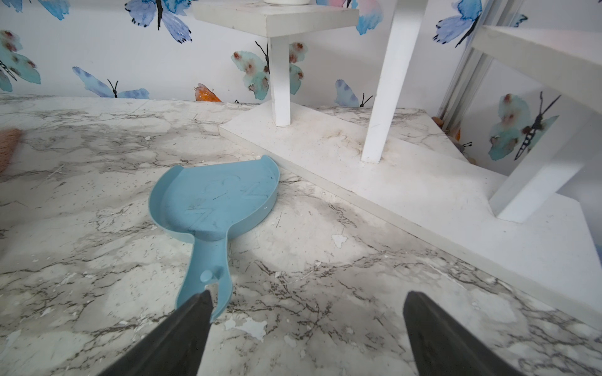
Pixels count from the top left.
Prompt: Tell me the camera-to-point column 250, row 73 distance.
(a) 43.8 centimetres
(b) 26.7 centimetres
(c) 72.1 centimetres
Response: (a) 43.8 centimetres

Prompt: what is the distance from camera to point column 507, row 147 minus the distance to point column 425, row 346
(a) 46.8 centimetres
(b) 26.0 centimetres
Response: (b) 26.0 centimetres

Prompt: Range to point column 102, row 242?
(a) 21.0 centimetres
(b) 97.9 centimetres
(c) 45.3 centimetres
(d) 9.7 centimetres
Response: (a) 21.0 centimetres

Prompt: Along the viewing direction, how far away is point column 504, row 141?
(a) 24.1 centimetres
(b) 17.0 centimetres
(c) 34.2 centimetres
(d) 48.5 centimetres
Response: (c) 34.2 centimetres

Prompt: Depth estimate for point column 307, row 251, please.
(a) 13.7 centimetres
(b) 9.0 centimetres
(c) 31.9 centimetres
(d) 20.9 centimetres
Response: (d) 20.9 centimetres

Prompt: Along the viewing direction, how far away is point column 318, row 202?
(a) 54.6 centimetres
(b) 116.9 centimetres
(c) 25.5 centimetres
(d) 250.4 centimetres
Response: (c) 25.5 centimetres

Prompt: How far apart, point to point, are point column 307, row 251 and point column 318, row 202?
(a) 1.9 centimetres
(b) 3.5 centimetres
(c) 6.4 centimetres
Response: (c) 6.4 centimetres

